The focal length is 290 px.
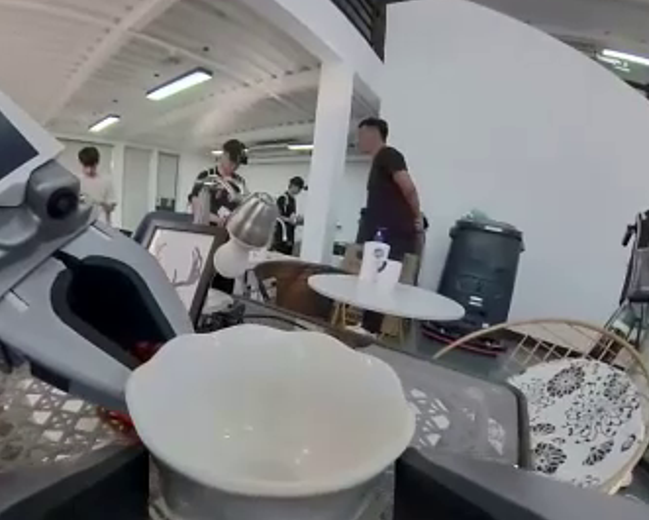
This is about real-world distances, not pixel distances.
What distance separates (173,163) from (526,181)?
5.672 meters

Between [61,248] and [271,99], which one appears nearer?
[61,248]

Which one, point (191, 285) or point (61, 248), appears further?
point (191, 285)

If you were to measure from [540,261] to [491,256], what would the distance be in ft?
2.374

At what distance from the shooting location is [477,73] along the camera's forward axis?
272.5 cm

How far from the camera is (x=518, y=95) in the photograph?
8.329ft

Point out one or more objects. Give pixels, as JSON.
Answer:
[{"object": "cup", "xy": [267, 422]}]

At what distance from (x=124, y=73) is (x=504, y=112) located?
13.784ft

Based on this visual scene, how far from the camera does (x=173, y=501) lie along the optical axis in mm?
58

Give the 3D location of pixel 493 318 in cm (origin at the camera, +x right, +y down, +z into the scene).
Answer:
(135.2, 42.9, 223.4)

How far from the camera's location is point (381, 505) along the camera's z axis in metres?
0.199

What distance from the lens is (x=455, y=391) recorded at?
0.391 meters

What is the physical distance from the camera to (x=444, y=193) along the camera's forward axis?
9.573 ft

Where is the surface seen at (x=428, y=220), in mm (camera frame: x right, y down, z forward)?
(1040, -402, 2990)

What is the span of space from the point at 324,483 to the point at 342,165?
9.881 ft

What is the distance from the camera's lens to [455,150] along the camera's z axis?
9.396ft

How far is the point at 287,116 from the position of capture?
4.624 m

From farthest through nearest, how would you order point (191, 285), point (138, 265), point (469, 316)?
point (469, 316), point (191, 285), point (138, 265)
